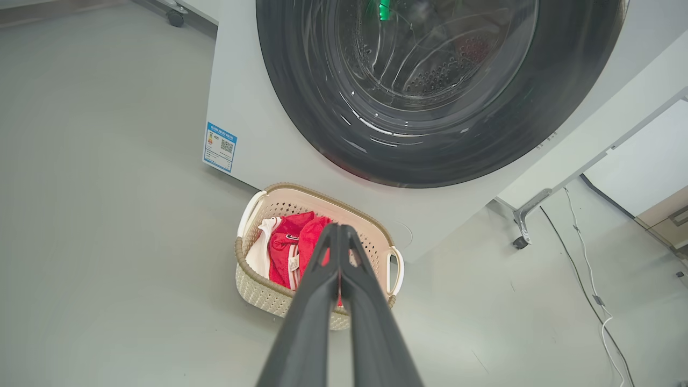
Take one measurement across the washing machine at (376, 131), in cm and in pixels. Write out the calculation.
Real size ≈ 66.2 cm
Opposite edges: (205, 131), (570, 131)
Apparent size = 570 - 205 = 365 px
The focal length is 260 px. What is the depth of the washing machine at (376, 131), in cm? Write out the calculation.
Depth = focal length × real size / apparent size = 260 × 66.2 / 365 = 47.2 cm
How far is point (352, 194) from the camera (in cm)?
56.6
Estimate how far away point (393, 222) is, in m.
0.60
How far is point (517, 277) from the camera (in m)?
0.96
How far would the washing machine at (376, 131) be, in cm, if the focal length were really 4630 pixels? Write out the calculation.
Depth = focal length × real size / apparent size = 4630 × 66.2 / 365 = 839.7 cm
